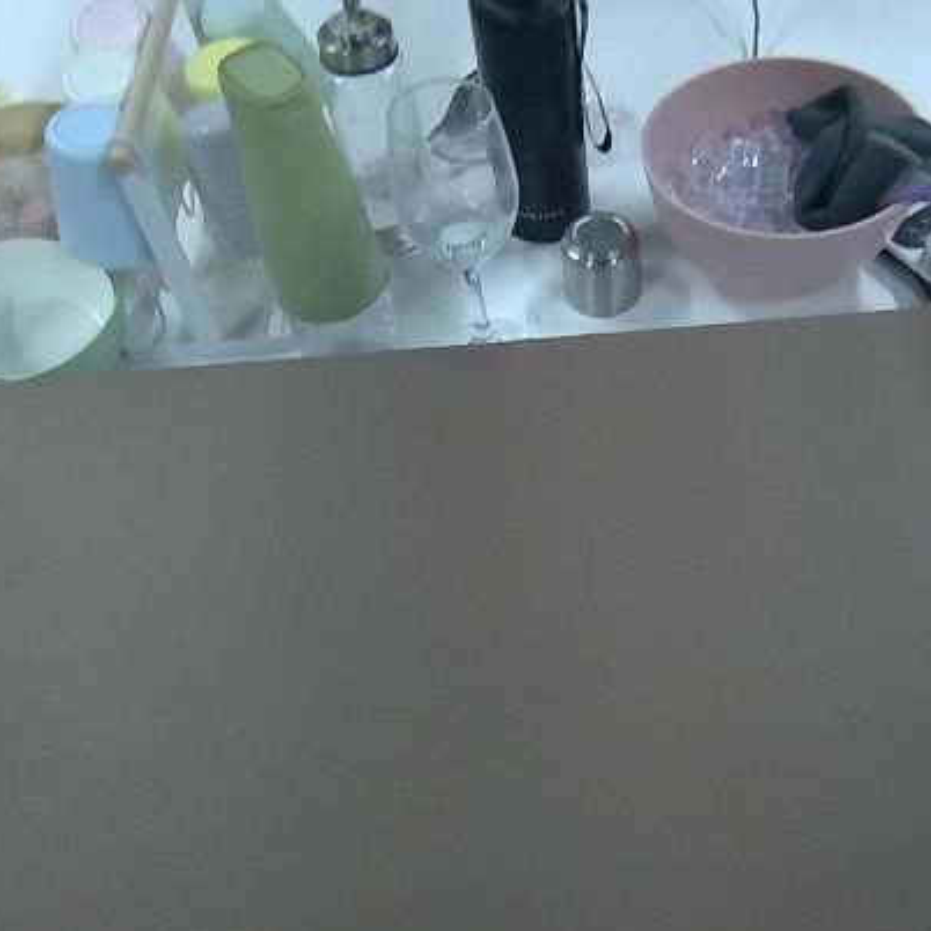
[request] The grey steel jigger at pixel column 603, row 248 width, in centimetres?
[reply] Roughly 5.4 cm.
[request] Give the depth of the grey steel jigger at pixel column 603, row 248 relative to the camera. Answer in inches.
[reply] 29.5 in or so.
